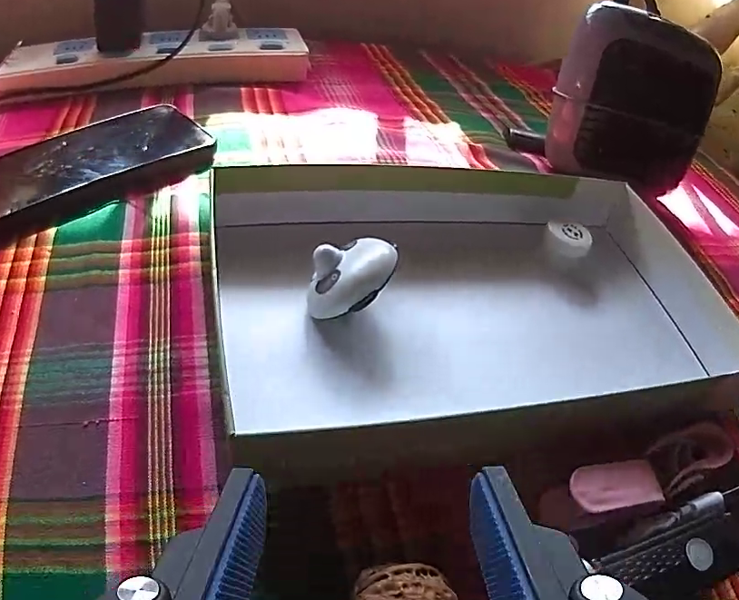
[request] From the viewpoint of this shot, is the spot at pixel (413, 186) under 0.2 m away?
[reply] No.
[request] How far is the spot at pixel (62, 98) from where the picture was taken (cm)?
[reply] 36.2 cm from the camera.
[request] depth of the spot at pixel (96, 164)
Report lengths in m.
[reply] About 0.279 m.
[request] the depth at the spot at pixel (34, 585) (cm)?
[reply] Looks like 13.4 cm.
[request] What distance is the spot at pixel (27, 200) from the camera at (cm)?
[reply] Its depth is about 24.9 cm.
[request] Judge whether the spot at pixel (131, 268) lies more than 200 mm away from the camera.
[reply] Yes.
